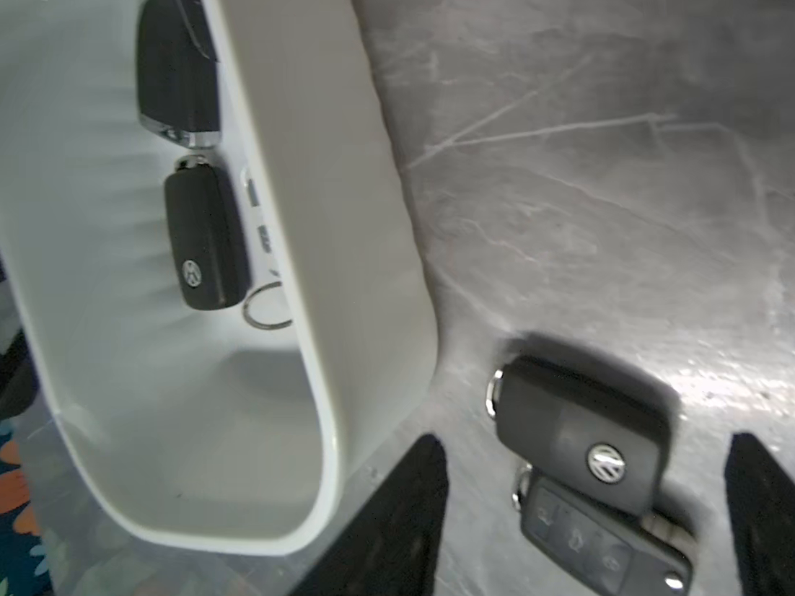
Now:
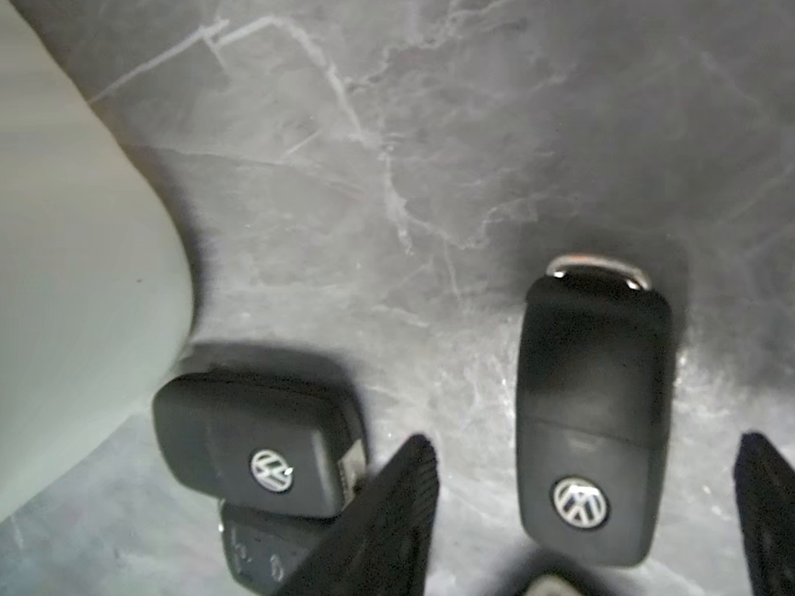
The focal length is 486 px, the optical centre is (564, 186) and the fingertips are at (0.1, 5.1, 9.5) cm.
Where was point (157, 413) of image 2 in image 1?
[507, 383]
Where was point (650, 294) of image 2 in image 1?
out of view
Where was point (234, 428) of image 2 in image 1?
[586, 420]
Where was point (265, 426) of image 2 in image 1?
[615, 428]
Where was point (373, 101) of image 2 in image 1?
[787, 210]
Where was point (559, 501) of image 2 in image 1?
out of view
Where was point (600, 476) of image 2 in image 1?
out of view
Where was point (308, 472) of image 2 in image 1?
[637, 476]
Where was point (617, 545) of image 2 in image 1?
out of view
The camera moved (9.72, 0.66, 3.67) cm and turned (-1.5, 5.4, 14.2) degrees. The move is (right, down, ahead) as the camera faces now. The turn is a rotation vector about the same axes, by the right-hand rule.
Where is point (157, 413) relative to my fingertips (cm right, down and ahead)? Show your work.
Same point in image 1: (507, 383)
Lens distortion: small
Corrected for the turn = (507, 383) rotated by (1.5, -5.4, -14.2) degrees = (510, 384)
Disparity in x = 510 - 157 = 353 px
Pixels from centre = 510 - 564 = -54 px
Depth = (focal length * move right - pixels from centre * move ahead) / disparity = (486 * 9.72 - (-54) * 3.67) / 353 = (4723.92 - (-198.18)) / 353 = 4922.1 / 353 = 13.9 cm
Right of the camera ≈ -11.7 cm
Down from the camera ≈ 6.1 cm
Offset = (right, down, depth) - fingertips = (-11.7, 6.1, 13.9) - (0.1, 5.1, 9.5) = (-11.8, 1.0, 4.4) cm
Would the fingertips close on that exact spot? no
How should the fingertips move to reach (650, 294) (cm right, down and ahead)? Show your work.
Same point in image 1: out of view, so can't triangulate
Depth ≈ 9.8 cm
Right of the camera ≈ 1.7 cm
Down from the camera ≈ 2.0 cm
Offset = (right, down, depth) - fingertips = (1.7, 2.0, 9.8) - (0.1, 5.1, 9.5) = (1.6, -3.1, 0.3) cm
Would the fingertips close on that exact spot? no
